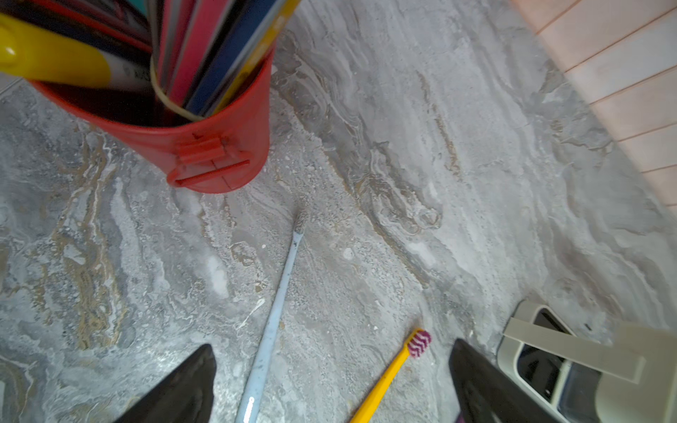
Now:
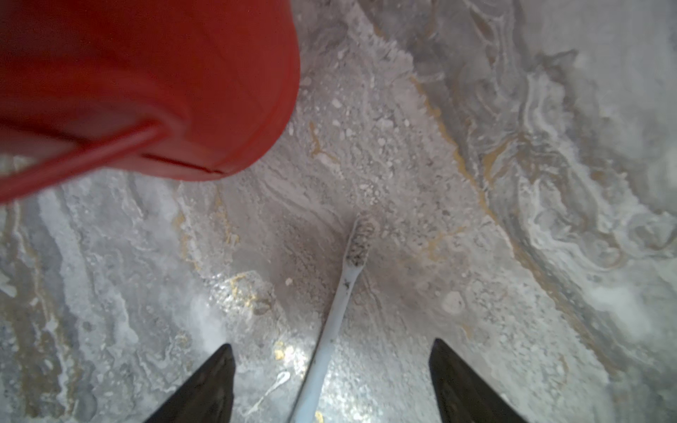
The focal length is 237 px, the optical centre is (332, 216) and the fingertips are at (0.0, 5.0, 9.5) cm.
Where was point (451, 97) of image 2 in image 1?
[339, 157]
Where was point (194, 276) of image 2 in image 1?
[208, 245]
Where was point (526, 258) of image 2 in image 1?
[379, 230]
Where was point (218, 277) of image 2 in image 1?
[223, 246]
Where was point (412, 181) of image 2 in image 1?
[324, 194]
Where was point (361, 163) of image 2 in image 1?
[300, 185]
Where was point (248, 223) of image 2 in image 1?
[241, 215]
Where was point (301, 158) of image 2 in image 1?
[270, 183]
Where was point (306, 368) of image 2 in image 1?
[273, 296]
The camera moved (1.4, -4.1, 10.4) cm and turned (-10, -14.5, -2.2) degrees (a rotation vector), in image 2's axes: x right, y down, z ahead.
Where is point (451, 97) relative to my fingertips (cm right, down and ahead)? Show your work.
In image 1: (339, 157)
Lens distortion: small
Without the rotation = (339, 157) rotated by (10, 14.5, 2.2) degrees = (407, 108)
Parallax in x = 407 - 451 = -44 px
Pixels from centre = 407 - 332 = 75 px
Depth = (focal length * move right - pixels from centre * move ahead) / parallax = (237 * 1.4 - 75 * 10.4) / (-44) = (331.8 - 780) / (-44) = -448.2 / (-44) = 10.2 cm
Right of the camera ~ 5.1 cm
Down from the camera ~ -4.8 cm
From the fingertips = (right, down, depth) - fingertips = (5.1, -4.8, 10.2) - (0.0, 5.0, 9.5) = (5.1, -9.8, 0.7) cm
Would closing now pinch that exact spot? no
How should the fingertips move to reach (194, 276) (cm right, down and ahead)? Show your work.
In image 1: (208, 245)
Lens distortion: small
Without the rotation = (208, 245) rotated by (10, 14.5, 2.2) degrees = (277, 199)
Parallax in x = 277 - 194 = 83 px
Pixels from centre = 277 - 332 = -55 px
Depth = (focal length * move right - pixels from centre * move ahead) / parallax = (237 * 1.4 - (-55) * 10.4) / 83 = (331.8 - (-572)) / 83 = 903.8 / 83 = 10.9 cm
Right of the camera ~ -6.3 cm
Down from the camera ~ 2.6 cm
From the fingertips = (right, down, depth) - fingertips = (-6.3, 2.6, 10.9) - (0.0, 5.0, 9.5) = (-6.3, -2.4, 1.4) cm
Would closing now pinch that exact spot? no
